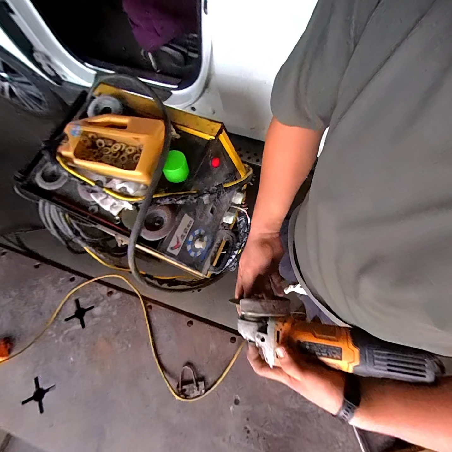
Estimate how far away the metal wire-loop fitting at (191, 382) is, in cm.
72.6
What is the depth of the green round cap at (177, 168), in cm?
56.1
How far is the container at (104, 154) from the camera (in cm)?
55.2
